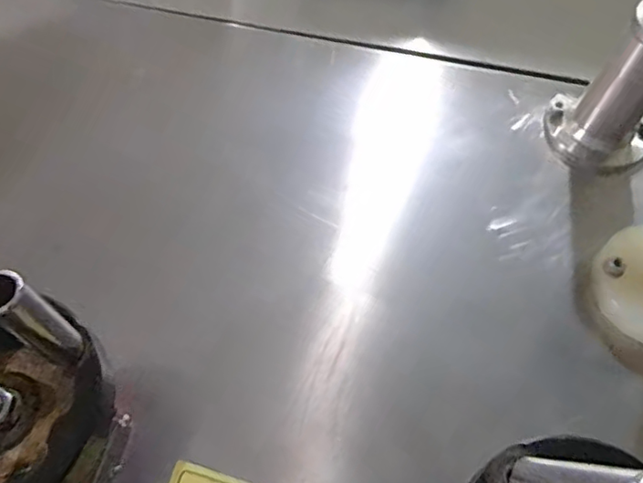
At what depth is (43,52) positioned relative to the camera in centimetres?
51.9

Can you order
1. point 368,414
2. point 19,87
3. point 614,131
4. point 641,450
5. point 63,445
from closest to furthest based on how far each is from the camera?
point 63,445 < point 641,450 < point 614,131 < point 19,87 < point 368,414

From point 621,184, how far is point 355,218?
0.874ft

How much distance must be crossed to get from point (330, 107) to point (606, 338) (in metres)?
0.337

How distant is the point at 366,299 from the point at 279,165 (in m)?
0.168

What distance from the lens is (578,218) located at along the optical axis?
1.346 ft

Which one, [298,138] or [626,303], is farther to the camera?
[298,138]

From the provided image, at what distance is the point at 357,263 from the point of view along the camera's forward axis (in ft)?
2.000

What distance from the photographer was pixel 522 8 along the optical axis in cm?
78.2

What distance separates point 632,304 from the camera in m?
0.352

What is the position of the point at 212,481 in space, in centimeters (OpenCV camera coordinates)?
(-5.9, 12.8, 30.8)

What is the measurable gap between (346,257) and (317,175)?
93 mm

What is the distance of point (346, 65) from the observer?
0.559 m

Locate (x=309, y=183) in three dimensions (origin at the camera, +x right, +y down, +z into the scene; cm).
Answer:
(-1.3, -6.3, 60.5)

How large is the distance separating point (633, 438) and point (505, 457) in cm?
14.5

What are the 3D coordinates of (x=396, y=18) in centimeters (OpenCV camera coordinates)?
(7.4, -22.3, 56.2)

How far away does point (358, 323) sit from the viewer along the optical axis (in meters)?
0.604

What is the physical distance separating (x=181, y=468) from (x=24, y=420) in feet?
0.313

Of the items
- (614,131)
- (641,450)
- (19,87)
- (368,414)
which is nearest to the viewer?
(641,450)

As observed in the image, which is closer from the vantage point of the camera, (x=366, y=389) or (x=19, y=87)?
(x=19, y=87)

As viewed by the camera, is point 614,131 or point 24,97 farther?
point 24,97

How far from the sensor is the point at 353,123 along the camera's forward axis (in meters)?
0.580

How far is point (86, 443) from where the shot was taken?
238 mm
